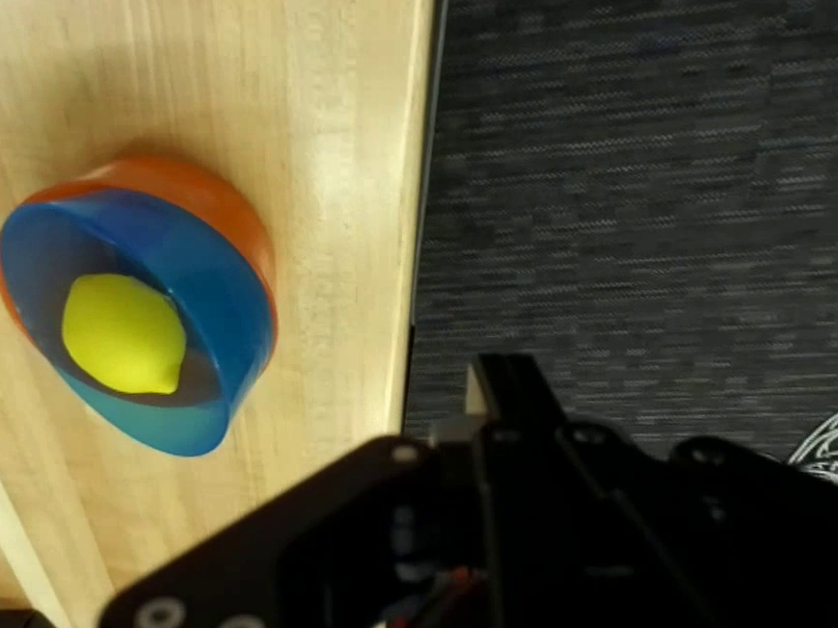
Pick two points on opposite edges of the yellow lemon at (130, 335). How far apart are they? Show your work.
True span ≈ 5.2 cm
Edge pixels: (61, 320), (185, 348)
Apparent span = √((185 - 61)² + (348 - 320)²) = 127 px
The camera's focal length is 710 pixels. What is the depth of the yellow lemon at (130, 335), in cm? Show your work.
Distance = focal length · true span / apparent span = 710 · 5.2 / 127 = 29.1 cm
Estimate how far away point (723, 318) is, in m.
1.543
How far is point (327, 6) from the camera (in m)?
0.253
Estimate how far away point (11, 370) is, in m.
0.400
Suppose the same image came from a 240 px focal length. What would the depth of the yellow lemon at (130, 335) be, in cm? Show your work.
Distance = focal length · true span / apparent span = 240 · 5.2 / 127 = 9.8 cm
